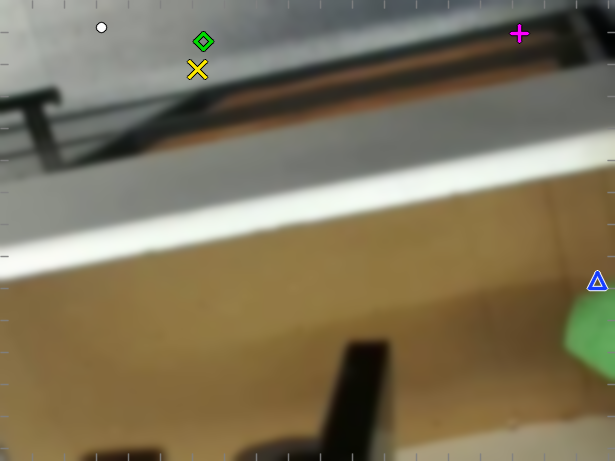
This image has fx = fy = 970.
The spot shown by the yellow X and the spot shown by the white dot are 0.10 m apart.
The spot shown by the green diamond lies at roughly 0.99 m from the camera.
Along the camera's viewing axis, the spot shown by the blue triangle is 0.43 m out.
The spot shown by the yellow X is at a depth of 1.00 m.
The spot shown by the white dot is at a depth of 1.01 m.
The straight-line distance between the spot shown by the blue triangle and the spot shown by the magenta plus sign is 0.43 m.
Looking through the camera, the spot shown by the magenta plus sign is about 0.81 m away.
